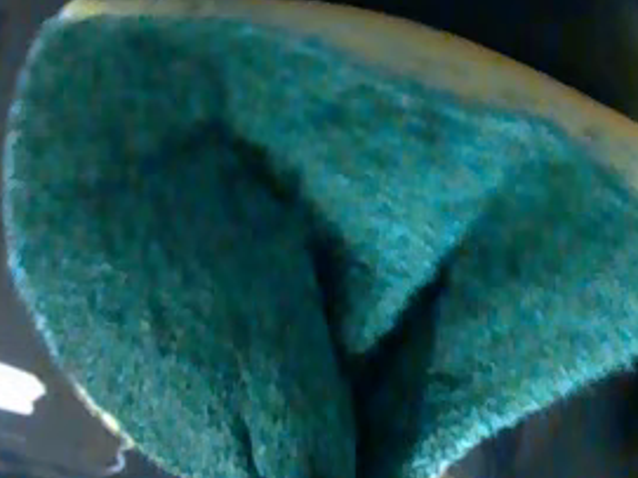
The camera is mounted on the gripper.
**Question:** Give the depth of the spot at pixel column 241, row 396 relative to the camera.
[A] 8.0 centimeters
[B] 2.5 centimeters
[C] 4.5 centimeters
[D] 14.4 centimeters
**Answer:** A

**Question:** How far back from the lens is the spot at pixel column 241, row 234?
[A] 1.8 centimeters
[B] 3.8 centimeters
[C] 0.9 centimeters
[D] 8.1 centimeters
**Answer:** D

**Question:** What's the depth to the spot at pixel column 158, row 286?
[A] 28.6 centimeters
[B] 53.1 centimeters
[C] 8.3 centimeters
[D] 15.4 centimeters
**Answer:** C

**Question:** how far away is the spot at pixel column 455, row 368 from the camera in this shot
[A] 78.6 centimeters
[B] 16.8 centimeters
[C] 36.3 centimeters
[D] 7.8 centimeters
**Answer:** D

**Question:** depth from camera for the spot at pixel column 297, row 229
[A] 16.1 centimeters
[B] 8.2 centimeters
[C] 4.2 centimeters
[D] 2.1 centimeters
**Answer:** B

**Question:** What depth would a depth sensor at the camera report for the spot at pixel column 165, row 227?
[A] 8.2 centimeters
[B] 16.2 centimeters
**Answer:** A

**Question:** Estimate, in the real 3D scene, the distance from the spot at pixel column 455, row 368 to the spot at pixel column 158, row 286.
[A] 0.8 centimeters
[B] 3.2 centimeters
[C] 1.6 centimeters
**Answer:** B

